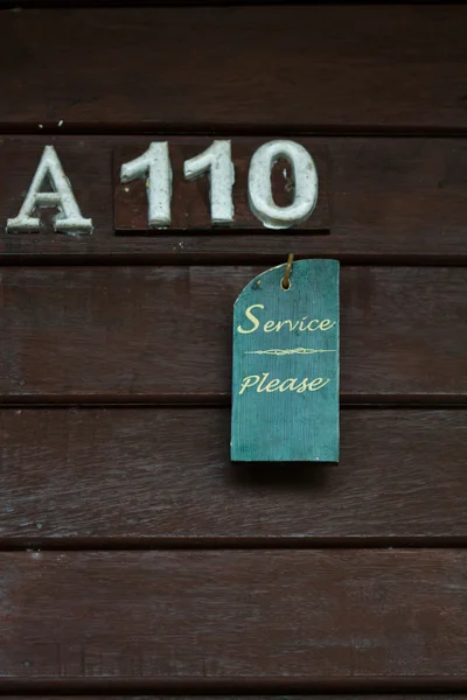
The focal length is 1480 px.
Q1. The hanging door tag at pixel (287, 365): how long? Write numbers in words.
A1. nineteen centimetres

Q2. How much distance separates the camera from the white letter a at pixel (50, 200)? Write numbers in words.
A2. one hundred forty-four centimetres

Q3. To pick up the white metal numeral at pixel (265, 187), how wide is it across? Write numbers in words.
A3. seven centimetres

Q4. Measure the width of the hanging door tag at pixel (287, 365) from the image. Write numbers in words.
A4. ten centimetres

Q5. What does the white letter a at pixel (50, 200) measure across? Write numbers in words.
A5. eight centimetres

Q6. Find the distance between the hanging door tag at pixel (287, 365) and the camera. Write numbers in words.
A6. one hundred forty centimetres

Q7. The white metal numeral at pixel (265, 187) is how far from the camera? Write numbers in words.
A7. one hundred forty-four centimetres

